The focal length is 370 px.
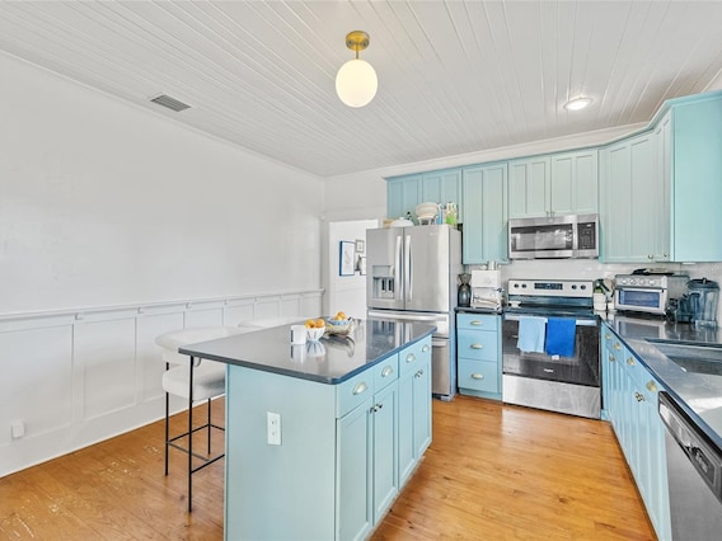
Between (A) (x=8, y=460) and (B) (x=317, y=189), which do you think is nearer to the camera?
(A) (x=8, y=460)

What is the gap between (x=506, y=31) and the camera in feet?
7.07

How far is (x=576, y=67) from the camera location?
257 cm

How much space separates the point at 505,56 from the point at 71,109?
305cm

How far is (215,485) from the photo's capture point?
2284 mm

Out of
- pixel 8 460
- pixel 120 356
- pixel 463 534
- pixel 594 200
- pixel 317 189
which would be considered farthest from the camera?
pixel 317 189

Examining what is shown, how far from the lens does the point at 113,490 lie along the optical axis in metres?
2.20

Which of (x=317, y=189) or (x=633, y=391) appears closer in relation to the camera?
(x=633, y=391)

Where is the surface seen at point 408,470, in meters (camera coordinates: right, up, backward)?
(0.28, -1.18, -2.22)

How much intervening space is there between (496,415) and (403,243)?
74.0 inches

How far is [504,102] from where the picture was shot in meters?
3.09

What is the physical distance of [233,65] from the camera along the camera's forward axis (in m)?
2.44

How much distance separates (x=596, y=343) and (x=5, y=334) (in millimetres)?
4445

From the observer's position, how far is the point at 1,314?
231cm

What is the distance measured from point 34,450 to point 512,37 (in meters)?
4.07

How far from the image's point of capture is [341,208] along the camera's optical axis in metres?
5.28

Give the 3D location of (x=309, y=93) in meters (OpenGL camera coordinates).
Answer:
(-0.40, 1.36, -2.86)

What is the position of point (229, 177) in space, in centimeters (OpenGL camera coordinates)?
(-143, 101, -397)

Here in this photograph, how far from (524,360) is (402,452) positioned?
1.98 m

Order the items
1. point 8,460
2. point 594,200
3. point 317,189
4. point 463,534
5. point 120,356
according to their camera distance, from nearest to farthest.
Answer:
point 463,534
point 8,460
point 120,356
point 594,200
point 317,189

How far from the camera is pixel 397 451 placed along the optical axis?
6.72ft

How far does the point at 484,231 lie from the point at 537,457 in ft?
7.38

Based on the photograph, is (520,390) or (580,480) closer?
(580,480)
